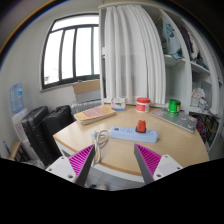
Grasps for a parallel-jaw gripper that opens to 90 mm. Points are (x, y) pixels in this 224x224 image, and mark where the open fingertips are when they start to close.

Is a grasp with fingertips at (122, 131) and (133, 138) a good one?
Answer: No

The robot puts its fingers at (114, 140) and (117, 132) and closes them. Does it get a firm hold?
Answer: No

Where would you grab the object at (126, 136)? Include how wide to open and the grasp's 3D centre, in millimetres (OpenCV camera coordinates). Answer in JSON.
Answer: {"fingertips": [[131, 126], [150, 129]], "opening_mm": 73, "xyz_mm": [104, 59, 303]}

